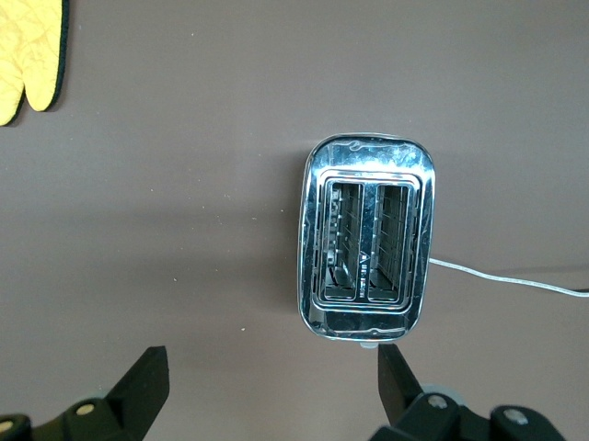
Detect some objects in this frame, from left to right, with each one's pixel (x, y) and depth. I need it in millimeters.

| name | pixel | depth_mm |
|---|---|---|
| yellow oven mitt | [33, 33] | 539 |
| silver metal toaster | [367, 206] | 412 |

